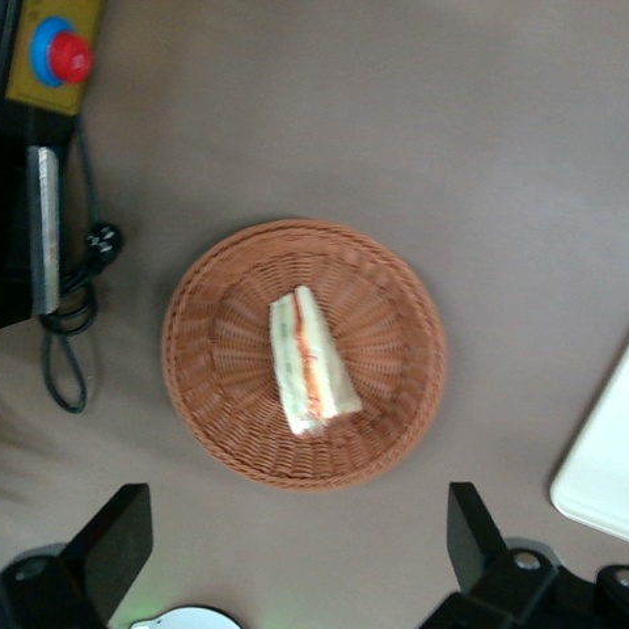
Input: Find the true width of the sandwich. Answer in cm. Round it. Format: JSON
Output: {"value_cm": 7}
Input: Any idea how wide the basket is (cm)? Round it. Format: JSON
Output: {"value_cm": 29}
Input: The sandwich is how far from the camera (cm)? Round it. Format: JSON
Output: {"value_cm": 48}
